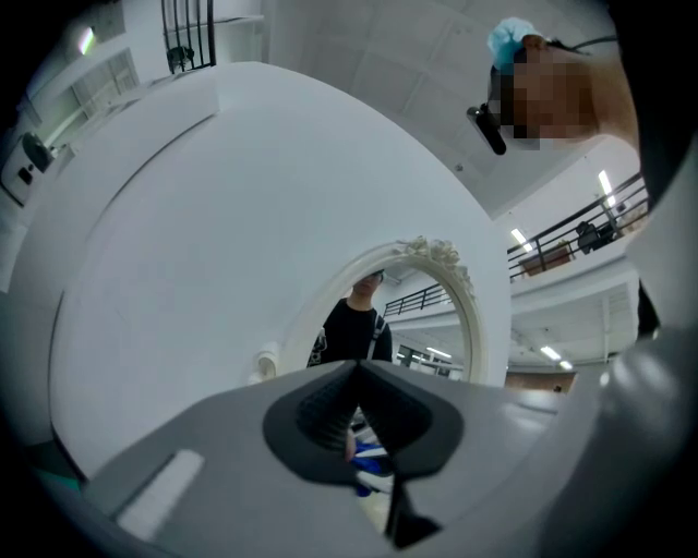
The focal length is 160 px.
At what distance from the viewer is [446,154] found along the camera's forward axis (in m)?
3.090

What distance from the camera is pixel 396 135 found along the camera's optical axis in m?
0.709

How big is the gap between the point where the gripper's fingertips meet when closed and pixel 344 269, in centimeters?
25.2

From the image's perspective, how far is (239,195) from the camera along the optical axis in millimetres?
355

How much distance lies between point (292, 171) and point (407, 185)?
15.96 inches

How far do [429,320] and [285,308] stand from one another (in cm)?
374.3

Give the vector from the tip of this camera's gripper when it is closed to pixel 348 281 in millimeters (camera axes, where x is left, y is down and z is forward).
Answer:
(16, -48, 234)

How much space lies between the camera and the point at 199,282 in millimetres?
274

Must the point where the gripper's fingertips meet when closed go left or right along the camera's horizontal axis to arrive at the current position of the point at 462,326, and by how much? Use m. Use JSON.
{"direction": "right", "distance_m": 0.340}

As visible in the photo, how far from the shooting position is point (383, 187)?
50.2 centimetres

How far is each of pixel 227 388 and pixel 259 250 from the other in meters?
0.291

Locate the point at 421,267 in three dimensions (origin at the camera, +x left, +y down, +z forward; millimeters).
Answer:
(-197, -33, 448)

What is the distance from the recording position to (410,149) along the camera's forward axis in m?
0.690

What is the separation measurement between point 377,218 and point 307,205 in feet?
0.643

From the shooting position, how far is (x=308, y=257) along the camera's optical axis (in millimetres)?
353

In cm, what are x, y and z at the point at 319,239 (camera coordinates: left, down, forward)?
(7.8, -9.4, 37.3)

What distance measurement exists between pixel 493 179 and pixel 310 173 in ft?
15.865

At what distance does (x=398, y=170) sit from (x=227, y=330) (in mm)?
750

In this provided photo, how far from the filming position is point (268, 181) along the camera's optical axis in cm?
39.0

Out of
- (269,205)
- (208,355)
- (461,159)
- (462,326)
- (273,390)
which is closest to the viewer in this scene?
(273,390)

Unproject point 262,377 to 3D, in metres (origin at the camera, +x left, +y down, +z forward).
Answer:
(0.166, 0.183, 0.256)

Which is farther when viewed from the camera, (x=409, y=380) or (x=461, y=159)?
(x=461, y=159)

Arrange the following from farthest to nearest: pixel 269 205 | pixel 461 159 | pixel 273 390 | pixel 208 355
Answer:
pixel 461 159 > pixel 269 205 > pixel 208 355 > pixel 273 390

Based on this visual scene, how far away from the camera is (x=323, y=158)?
1.557 ft

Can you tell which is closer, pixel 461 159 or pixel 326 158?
pixel 326 158

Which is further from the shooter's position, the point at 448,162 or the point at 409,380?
the point at 448,162

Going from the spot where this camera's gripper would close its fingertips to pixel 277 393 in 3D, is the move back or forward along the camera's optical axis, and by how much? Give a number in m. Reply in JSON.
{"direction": "back", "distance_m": 0.046}
